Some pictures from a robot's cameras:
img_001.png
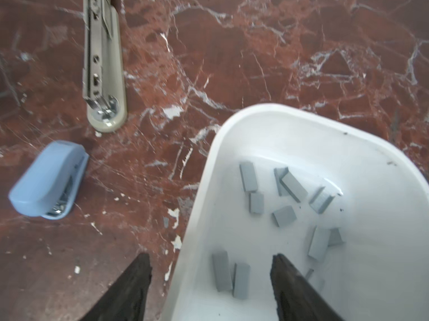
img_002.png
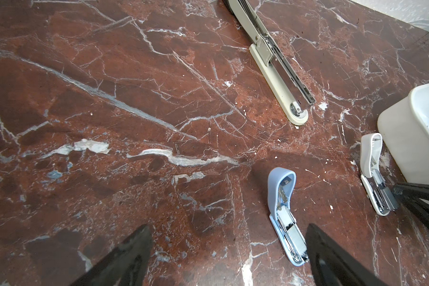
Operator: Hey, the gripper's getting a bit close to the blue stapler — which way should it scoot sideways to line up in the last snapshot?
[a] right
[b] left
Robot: a
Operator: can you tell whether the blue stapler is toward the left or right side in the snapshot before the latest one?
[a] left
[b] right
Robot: a
